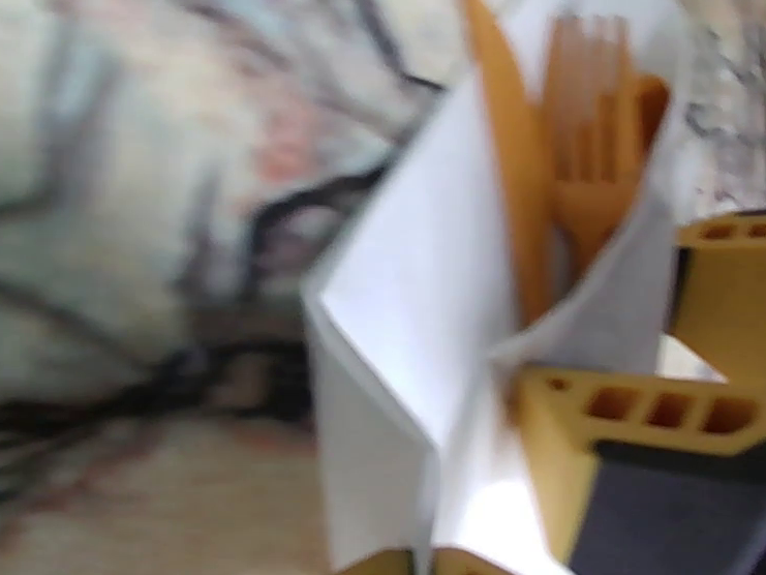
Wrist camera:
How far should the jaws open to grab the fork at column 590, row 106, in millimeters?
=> Probably around 20 mm.
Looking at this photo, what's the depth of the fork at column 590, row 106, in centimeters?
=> The camera is 14.3 cm from the fork at column 590, row 106.
